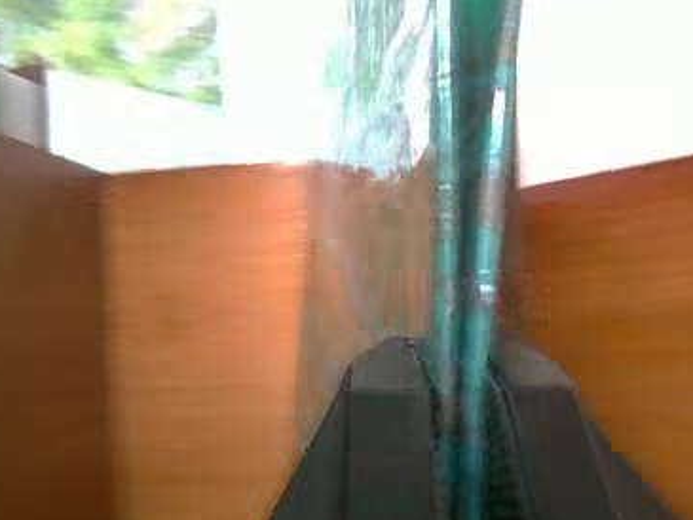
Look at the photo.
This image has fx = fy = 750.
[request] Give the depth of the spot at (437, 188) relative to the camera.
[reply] around 8.0 centimetres
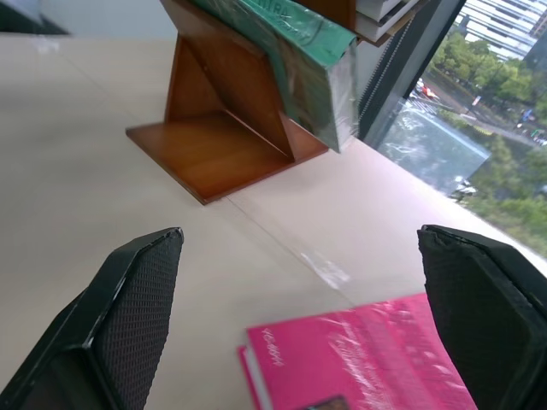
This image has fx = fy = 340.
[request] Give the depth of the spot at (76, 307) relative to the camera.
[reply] around 6.3 centimetres
